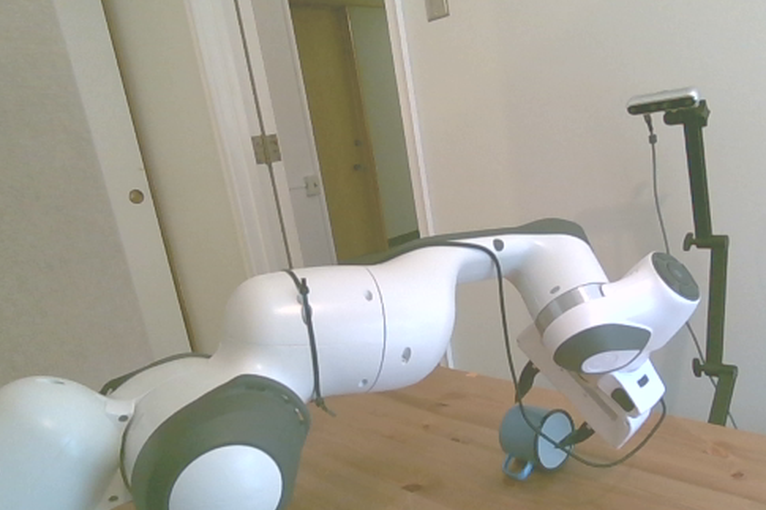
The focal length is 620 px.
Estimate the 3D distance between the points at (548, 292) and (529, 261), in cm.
4.4
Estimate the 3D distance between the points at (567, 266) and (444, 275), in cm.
16.8
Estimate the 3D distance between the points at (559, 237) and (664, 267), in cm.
11.3
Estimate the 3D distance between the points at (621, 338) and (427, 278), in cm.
22.3
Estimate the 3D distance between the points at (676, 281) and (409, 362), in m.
0.310
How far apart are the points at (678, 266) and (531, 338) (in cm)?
23.7
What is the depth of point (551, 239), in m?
0.672
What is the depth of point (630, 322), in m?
0.633
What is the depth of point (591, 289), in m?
0.638
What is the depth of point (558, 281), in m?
0.648
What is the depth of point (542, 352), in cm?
82.6
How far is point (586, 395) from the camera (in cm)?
79.5
